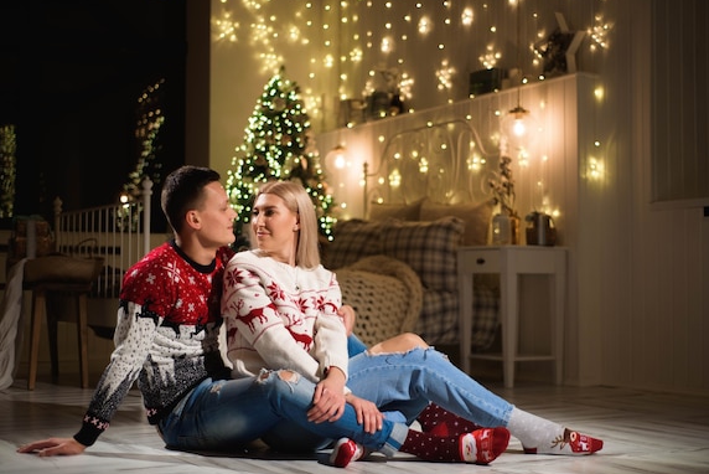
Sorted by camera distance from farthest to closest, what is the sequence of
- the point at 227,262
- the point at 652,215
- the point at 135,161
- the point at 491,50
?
the point at 135,161 > the point at 491,50 > the point at 652,215 > the point at 227,262

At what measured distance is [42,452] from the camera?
2.72m

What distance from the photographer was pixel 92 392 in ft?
16.3

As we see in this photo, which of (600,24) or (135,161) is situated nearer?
(600,24)

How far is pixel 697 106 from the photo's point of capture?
5296 mm

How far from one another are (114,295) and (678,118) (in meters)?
3.05

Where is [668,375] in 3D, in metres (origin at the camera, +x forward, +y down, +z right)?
(5.06, 0.67, 1.53)

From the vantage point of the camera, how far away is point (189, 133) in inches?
304

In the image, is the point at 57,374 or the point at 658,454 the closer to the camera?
the point at 658,454

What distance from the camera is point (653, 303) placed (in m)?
5.17

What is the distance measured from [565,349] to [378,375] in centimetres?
287

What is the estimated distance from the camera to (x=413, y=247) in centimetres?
567

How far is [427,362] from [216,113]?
5.04 m

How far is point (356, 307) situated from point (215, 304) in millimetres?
2358

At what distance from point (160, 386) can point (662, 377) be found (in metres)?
3.10

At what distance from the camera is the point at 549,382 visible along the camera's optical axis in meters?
5.45

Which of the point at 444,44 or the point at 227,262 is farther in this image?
the point at 444,44

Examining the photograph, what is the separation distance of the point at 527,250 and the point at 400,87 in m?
2.12

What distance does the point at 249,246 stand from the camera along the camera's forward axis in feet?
20.9

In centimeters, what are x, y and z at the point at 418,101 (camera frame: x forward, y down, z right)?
(687, -90, 42)

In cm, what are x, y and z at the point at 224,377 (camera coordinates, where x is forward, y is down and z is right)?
(284, 39, -36)

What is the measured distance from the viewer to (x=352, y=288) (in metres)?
5.21

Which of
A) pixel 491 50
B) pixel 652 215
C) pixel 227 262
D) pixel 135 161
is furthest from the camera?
pixel 135 161
